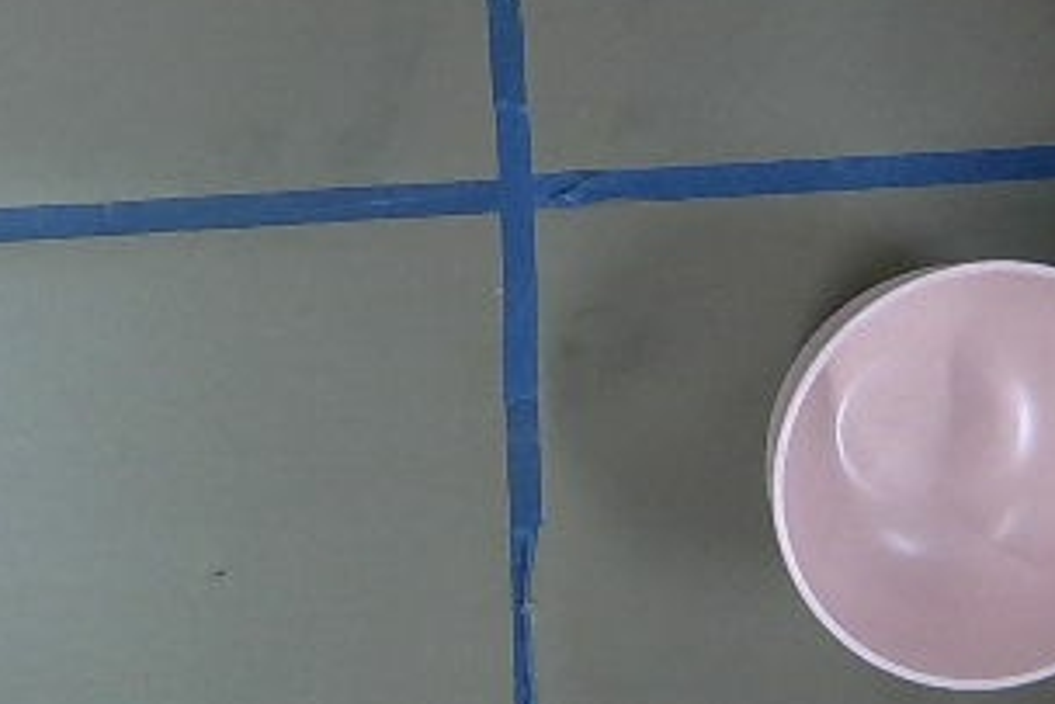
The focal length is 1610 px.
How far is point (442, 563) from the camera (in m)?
0.48
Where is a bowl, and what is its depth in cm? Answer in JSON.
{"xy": [987, 452], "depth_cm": 48.0}
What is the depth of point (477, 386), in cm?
47.5
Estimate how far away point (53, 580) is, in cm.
47.3
